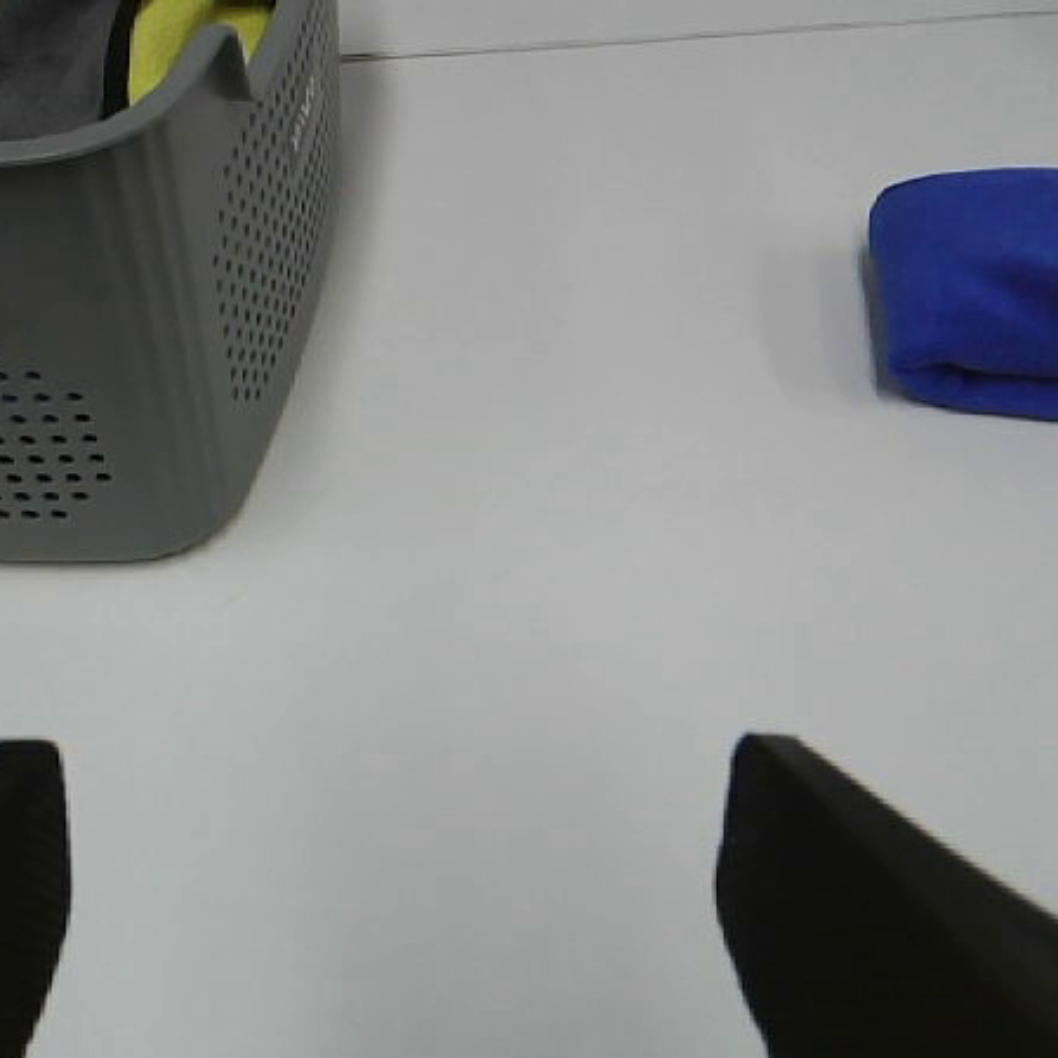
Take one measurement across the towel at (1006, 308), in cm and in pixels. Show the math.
Actual span ≈ 10.9 cm
Endpoints: (1006, 168), (1006, 415)
Span in pixels = 415 - 168 = 247 px
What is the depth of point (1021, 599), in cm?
42.9
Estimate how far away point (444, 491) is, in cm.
47.3
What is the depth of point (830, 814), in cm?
9.9
